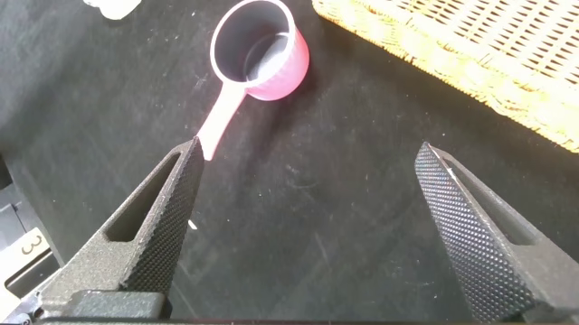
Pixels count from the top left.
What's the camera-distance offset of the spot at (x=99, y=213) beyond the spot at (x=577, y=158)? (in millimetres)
191 mm

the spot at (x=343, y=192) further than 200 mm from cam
Yes

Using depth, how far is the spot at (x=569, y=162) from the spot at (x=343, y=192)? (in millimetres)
165 mm

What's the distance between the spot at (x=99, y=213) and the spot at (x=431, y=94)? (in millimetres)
428 mm

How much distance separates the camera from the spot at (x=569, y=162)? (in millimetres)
208 mm

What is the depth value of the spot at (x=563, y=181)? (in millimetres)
208 mm

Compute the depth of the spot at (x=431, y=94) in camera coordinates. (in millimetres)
251 mm

